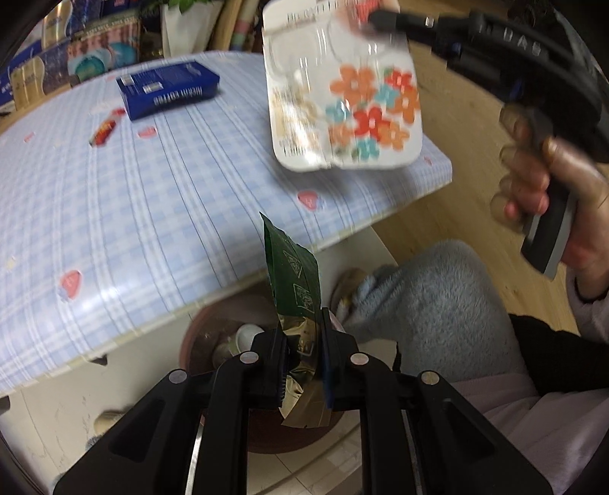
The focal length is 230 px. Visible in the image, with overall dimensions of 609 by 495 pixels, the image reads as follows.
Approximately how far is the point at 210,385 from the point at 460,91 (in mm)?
841

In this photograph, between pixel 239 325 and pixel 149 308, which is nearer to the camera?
pixel 149 308

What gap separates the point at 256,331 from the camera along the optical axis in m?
0.495

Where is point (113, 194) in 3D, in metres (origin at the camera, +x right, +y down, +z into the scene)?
(-0.190, -0.059, 0.173)

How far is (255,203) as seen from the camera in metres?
0.224

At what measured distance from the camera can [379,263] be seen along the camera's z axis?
910 millimetres

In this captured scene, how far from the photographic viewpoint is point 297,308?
99 mm

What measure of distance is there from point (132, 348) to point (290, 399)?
61.7cm

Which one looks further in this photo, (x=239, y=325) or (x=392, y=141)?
(x=239, y=325)

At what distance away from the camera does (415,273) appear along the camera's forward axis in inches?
13.79

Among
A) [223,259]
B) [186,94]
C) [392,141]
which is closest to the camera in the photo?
[392,141]

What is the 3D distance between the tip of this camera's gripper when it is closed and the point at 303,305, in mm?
31

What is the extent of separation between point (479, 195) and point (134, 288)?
32.70 inches

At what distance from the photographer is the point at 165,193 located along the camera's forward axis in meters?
0.194

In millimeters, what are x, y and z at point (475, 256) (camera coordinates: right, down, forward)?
(280, 5, 304)

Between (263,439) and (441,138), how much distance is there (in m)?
0.883

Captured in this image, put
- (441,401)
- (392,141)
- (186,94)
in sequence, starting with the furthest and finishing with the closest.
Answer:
(186,94) > (392,141) > (441,401)

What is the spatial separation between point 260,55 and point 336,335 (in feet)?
2.387

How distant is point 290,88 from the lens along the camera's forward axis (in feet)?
0.469

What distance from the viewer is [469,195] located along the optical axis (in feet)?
1.949

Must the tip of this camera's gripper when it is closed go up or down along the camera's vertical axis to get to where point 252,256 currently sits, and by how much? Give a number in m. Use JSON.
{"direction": "up", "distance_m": 0.032}

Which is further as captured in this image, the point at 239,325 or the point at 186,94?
the point at 239,325

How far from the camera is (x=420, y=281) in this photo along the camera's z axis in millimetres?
334

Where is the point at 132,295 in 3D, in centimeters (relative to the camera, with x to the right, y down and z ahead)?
(-13.5, 3.4, 14.7)

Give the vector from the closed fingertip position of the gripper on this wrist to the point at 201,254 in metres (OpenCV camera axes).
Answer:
(-0.084, -0.034, 0.053)

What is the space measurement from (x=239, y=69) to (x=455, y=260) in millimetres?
563

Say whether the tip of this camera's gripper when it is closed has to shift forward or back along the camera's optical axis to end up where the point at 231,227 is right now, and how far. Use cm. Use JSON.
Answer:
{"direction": "forward", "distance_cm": 7.2}
